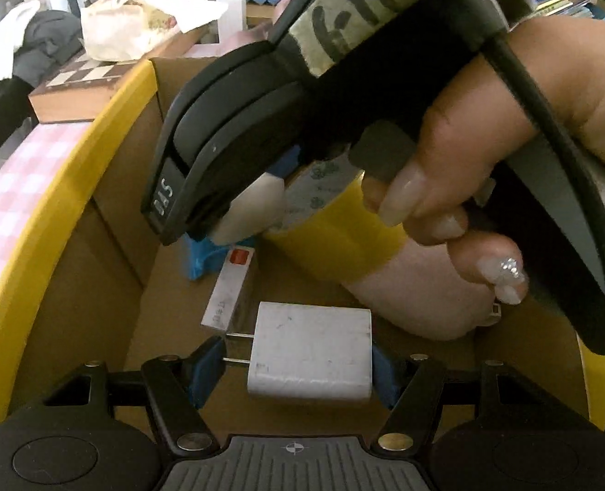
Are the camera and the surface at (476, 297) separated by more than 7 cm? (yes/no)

Yes

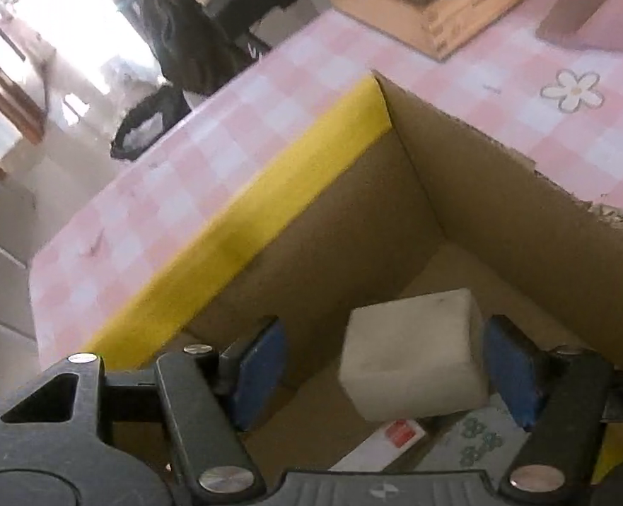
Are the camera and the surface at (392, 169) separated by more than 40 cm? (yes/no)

No

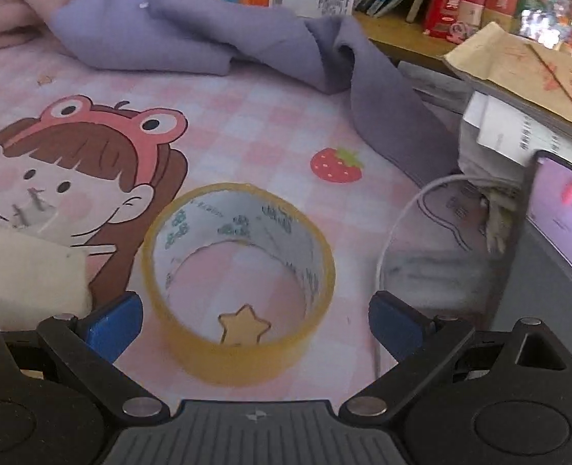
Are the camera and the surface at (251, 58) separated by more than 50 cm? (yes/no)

No

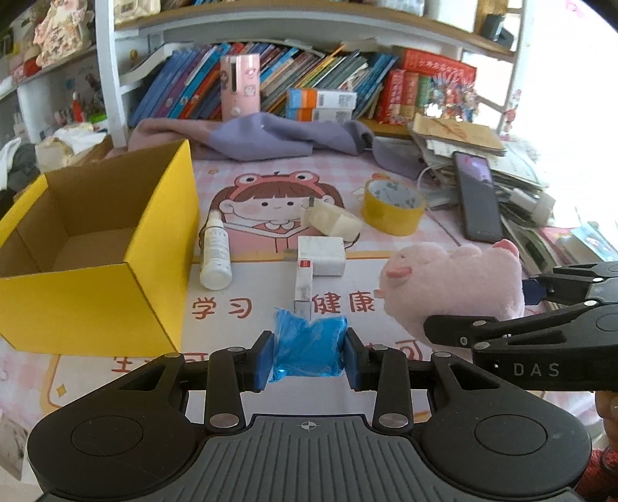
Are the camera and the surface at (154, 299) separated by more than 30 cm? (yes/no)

No

